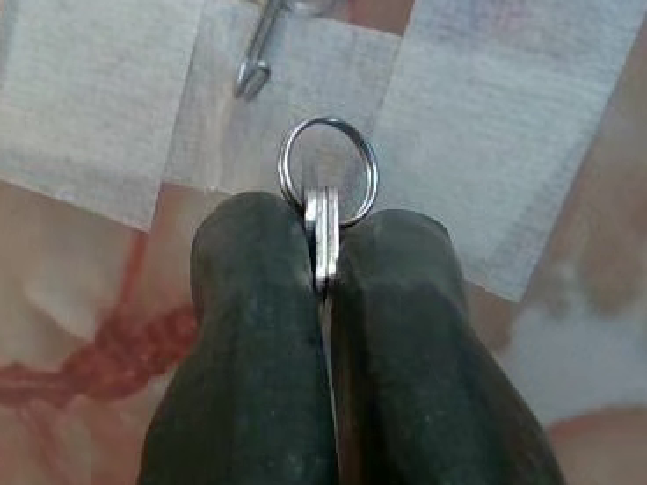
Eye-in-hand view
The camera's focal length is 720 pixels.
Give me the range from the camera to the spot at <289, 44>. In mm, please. 110
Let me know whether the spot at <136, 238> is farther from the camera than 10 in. No
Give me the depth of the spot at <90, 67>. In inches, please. 4.4
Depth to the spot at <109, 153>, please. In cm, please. 12.0
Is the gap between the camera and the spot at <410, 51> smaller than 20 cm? Yes
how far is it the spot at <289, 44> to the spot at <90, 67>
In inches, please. 1.3
